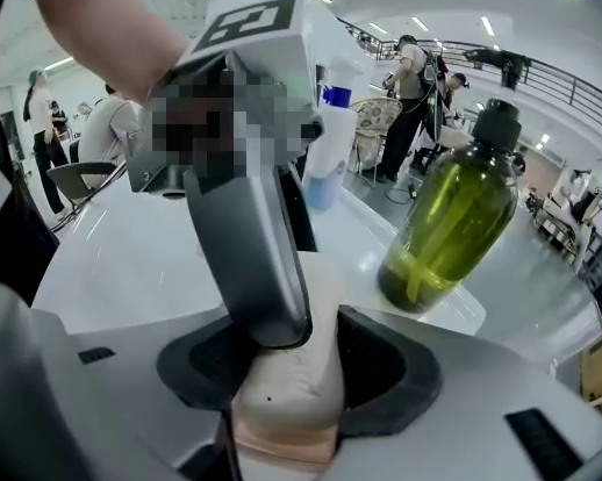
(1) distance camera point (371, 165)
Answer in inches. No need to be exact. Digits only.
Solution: 64
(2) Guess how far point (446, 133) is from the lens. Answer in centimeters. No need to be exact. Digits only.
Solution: 153
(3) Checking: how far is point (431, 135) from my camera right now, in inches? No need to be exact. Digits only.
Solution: 43
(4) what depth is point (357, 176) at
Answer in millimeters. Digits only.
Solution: 1627
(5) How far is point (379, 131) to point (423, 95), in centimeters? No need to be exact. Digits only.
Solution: 56
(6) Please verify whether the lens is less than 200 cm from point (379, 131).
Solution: yes
